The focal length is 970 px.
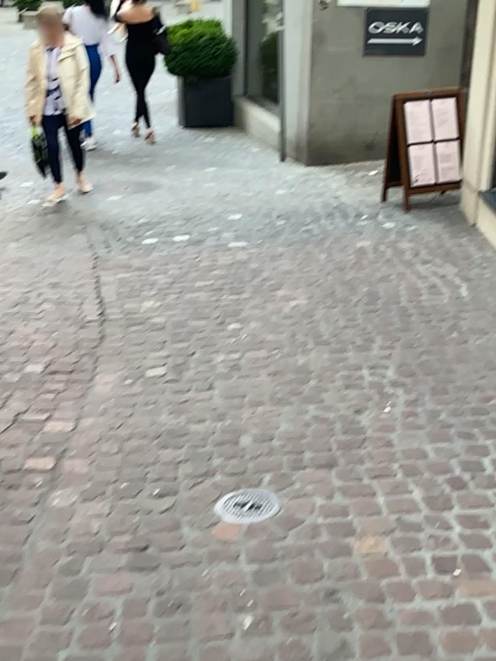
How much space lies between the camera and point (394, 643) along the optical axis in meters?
2.37

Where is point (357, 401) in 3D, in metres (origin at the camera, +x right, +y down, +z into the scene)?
(0.43, 0.28, 3.79)

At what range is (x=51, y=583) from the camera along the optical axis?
8.71 feet

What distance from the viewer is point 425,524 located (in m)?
2.90

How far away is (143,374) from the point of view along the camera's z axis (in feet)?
13.5

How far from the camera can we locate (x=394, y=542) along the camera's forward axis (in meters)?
2.81

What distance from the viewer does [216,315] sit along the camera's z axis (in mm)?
4843

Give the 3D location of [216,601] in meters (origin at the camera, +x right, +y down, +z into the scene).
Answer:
(-0.08, 0.71, 2.55)

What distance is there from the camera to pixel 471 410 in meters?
3.67

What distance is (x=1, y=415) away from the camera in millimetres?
3702

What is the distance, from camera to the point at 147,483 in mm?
3202
